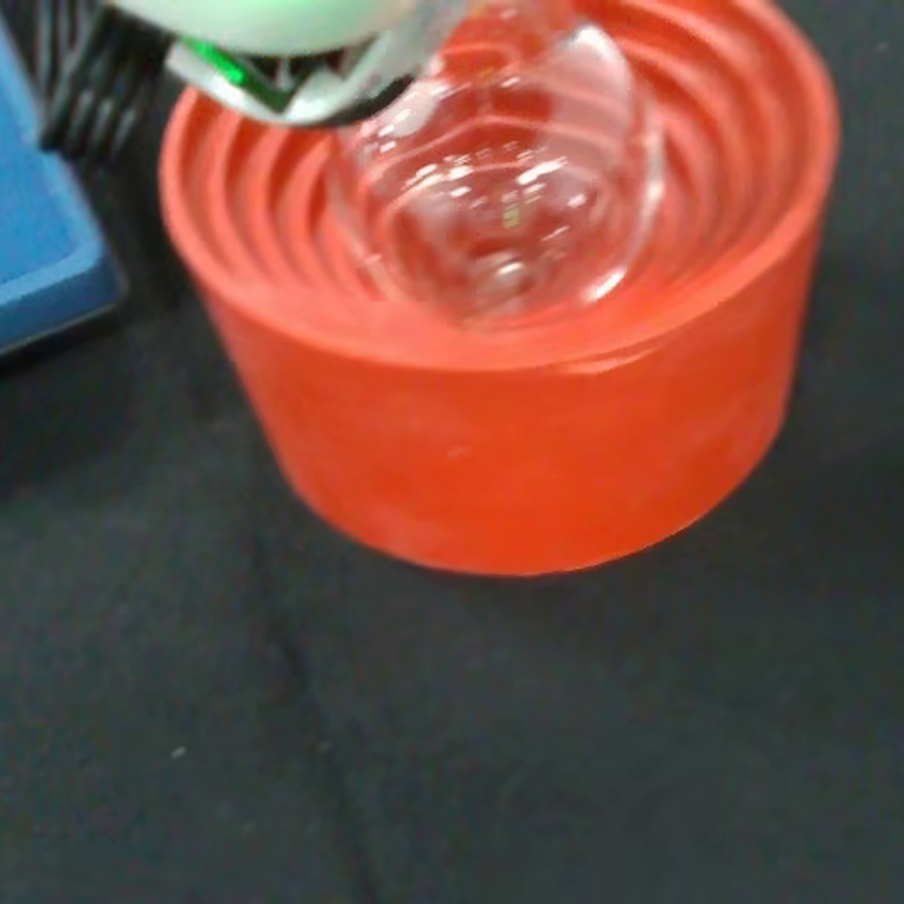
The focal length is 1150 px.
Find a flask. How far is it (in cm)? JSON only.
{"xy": [507, 162], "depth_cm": 15.8}
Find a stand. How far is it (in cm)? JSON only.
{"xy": [533, 452], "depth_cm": 15.0}
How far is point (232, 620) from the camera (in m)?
0.18
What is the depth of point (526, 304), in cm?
16.1
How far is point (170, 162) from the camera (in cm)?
16.3
